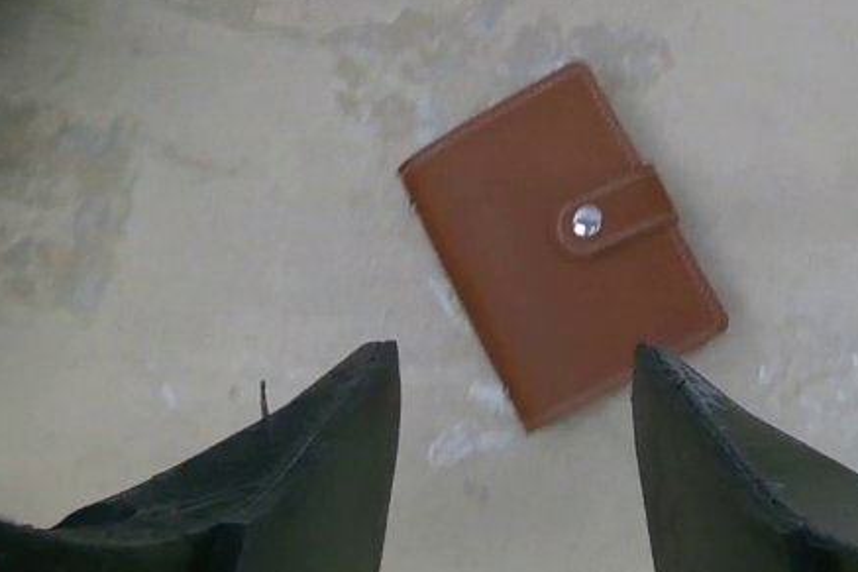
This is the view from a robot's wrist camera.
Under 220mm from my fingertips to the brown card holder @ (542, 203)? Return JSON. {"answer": true}
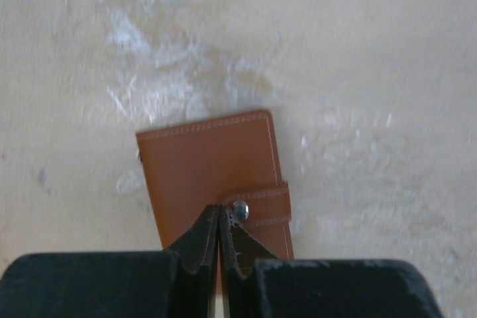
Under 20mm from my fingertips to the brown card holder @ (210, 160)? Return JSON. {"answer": false}
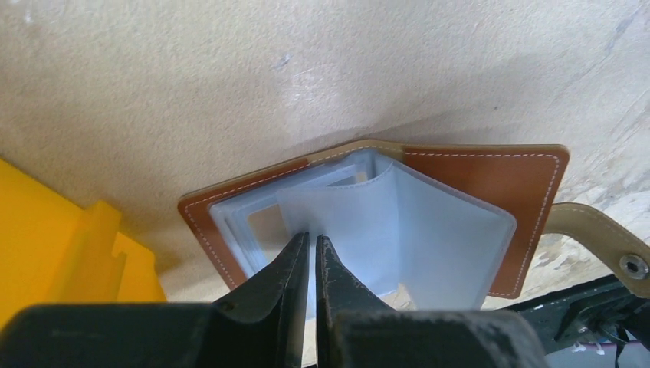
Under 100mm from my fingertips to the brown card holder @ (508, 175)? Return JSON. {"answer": true}
